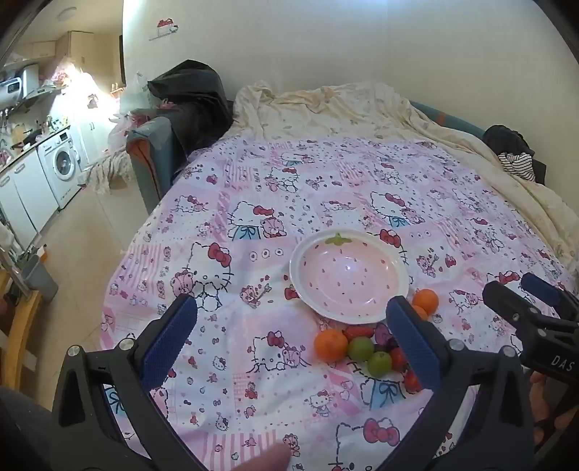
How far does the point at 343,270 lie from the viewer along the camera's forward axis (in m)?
0.373

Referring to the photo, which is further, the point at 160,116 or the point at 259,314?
the point at 160,116

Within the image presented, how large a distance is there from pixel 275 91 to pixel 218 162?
1124mm

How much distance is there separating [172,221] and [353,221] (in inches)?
14.35

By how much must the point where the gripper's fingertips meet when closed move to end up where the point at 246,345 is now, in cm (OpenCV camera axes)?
(-5.5, 10.5, 11.9)

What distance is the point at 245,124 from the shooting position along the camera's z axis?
1092mm

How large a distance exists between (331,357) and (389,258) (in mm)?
216

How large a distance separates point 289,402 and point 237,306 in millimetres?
154

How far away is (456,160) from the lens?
0.752 metres

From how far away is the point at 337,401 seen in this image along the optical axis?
185mm

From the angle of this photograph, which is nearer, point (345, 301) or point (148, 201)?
point (345, 301)

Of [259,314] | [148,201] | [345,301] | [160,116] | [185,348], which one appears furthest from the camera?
[160,116]

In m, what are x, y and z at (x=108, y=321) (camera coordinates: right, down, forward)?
(-0.262, 0.128, 0.221)

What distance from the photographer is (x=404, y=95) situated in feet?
4.185

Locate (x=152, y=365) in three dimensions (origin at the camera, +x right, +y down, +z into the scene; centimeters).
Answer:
(-5.2, 4.9, 6.0)

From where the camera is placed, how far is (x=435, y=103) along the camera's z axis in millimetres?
1053

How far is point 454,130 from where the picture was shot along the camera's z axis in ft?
2.657

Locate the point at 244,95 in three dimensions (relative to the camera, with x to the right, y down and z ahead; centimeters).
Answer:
(-29.2, -86.7, 119.8)

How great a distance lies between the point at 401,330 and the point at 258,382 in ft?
0.671

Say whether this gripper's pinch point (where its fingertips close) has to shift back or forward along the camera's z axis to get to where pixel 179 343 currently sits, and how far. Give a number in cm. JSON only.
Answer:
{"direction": "back", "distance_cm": 4.6}

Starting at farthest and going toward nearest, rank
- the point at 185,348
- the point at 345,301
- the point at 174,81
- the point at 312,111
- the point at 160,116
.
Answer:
the point at 312,111 > the point at 174,81 > the point at 160,116 > the point at 345,301 > the point at 185,348

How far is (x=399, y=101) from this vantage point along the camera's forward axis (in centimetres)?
119.5

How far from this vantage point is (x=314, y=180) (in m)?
0.585

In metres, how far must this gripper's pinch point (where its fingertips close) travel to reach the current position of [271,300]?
0.197

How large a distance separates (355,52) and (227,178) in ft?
5.031

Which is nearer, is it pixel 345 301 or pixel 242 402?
pixel 242 402

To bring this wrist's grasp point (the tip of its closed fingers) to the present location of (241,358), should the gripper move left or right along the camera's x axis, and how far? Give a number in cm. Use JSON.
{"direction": "left", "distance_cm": 6.0}
